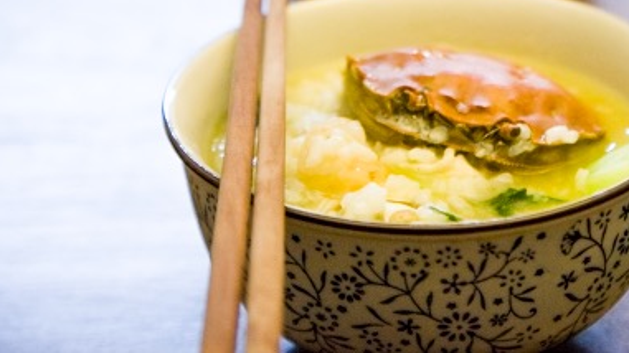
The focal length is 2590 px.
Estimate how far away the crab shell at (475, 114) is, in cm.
77.5
